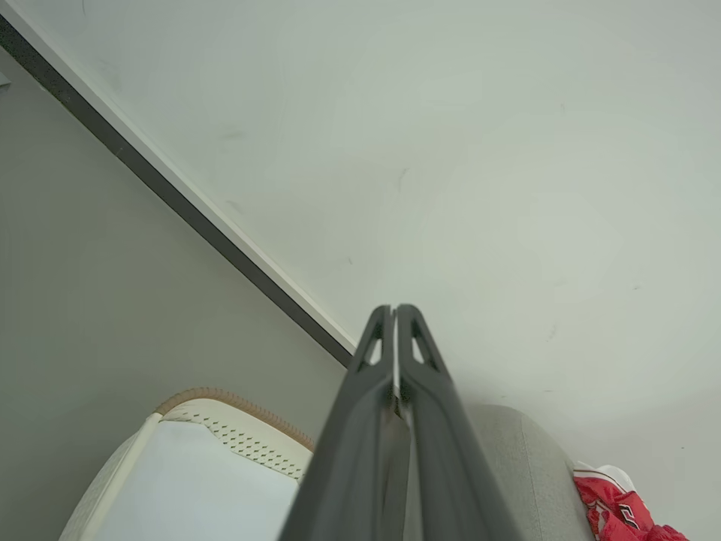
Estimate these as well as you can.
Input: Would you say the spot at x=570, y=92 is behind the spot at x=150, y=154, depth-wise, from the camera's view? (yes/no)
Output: No.
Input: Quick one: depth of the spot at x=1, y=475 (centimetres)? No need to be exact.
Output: ~35 centimeters.
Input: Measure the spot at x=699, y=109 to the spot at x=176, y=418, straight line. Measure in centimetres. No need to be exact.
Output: ~78 centimeters.
